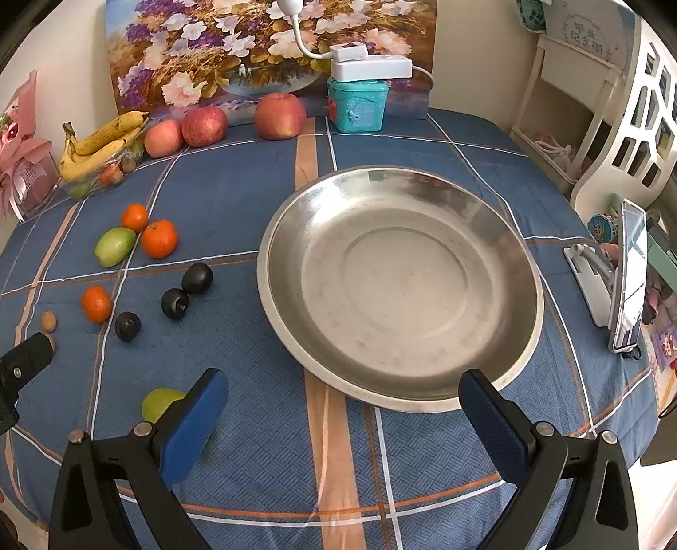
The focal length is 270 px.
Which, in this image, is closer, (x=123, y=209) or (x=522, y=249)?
(x=522, y=249)

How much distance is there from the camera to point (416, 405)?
0.14m

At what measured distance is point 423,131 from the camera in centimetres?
39.9

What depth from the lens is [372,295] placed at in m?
0.21

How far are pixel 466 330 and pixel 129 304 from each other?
0.30 m

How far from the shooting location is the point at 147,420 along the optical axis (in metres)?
0.12

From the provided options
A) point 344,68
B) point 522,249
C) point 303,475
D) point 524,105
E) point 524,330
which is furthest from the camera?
point 524,105

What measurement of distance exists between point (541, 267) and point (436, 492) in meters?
0.24

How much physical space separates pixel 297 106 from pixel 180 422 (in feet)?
1.28

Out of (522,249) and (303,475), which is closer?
(303,475)

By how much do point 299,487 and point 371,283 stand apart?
0.531ft

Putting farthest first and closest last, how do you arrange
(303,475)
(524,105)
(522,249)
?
1. (524,105)
2. (522,249)
3. (303,475)

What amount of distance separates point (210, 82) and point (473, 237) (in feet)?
1.53

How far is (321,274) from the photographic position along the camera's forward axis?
0.734 ft

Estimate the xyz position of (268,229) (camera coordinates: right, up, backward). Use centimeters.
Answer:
(-5.6, 3.7, -21.1)

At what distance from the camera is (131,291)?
211mm

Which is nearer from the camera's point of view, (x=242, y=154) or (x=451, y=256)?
(x=451, y=256)

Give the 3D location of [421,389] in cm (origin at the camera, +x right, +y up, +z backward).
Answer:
(5.4, -7.4, -16.1)

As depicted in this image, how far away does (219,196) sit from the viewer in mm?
282

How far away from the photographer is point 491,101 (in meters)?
0.45

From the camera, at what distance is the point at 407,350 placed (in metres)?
0.19

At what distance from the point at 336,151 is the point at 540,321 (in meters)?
0.30

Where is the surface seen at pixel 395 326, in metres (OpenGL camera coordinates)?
(0.043, -0.039, -0.199)
